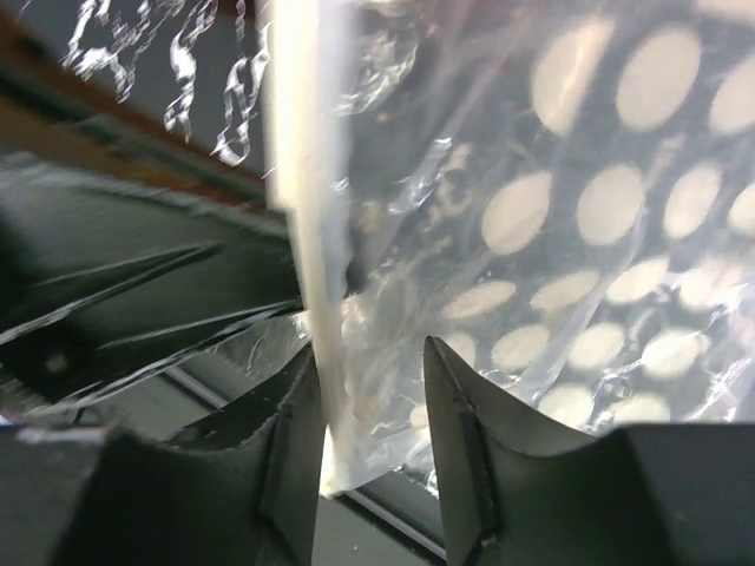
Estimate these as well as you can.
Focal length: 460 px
left or right from the gripper to the zip-top bag seen at (566, 212):
Right
the zip-top bag seen at (566, 212) forward distance from tips along the approach axis:
11.7 cm
